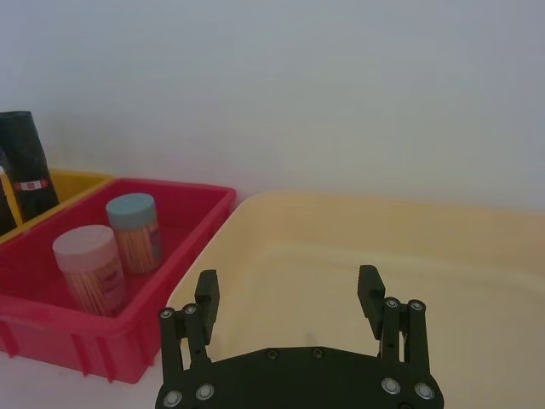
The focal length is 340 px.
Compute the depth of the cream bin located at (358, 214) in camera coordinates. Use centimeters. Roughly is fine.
38
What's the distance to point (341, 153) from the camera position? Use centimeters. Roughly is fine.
38
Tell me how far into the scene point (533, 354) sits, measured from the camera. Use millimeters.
272
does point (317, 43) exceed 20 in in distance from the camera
Nope.
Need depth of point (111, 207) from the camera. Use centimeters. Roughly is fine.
35
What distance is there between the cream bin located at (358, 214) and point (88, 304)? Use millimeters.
286
